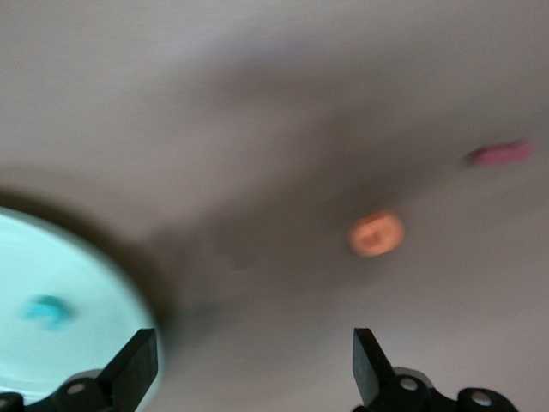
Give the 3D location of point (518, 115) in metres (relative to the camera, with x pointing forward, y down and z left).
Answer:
(0.179, -0.051, -0.131)

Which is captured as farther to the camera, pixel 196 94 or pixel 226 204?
pixel 226 204

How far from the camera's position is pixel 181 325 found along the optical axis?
0.774 feet

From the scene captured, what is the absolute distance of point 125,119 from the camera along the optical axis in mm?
174

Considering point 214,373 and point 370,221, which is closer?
point 370,221

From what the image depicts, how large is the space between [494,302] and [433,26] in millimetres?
189

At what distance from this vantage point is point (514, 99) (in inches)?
6.88

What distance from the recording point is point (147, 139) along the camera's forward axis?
0.588ft

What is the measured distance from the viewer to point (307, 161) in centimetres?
18.7

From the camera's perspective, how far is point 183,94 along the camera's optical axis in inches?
6.69

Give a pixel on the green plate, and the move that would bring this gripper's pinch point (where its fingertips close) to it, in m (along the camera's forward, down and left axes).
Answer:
[51, 283], offset (0.048, -0.015, 0.135)

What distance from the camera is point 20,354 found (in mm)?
239

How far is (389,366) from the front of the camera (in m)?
0.117

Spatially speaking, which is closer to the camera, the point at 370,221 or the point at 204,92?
the point at 204,92

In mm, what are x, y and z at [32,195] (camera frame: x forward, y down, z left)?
(191, -8, 142)

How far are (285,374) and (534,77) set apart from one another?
25.2 cm

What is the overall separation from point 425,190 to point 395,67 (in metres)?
0.073

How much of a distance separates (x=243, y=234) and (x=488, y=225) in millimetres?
154
